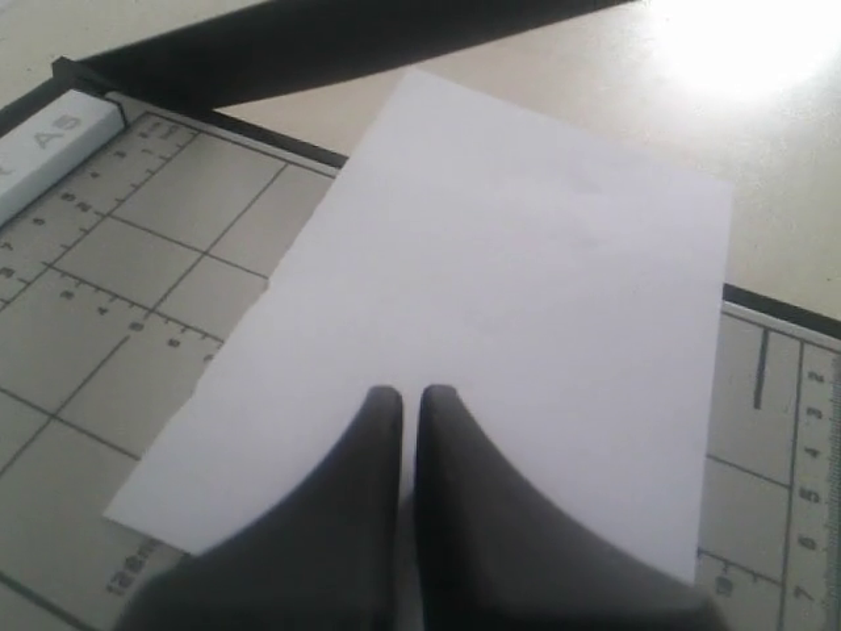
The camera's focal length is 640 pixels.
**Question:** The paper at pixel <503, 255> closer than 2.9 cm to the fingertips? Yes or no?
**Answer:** no

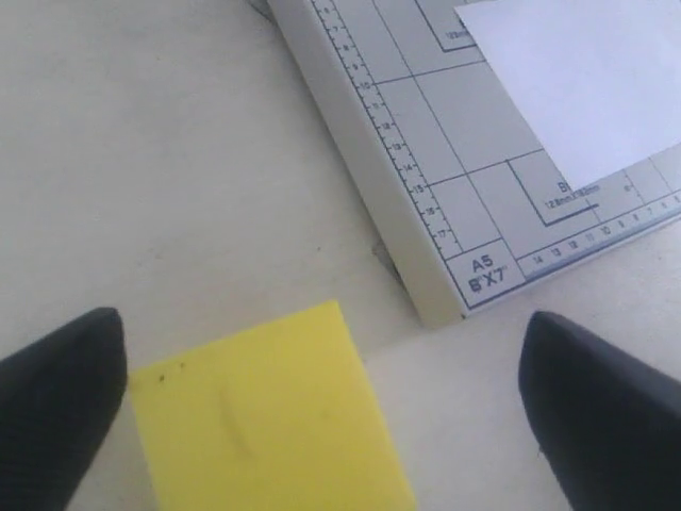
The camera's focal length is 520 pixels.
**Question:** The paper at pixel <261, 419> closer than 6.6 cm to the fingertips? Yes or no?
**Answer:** yes

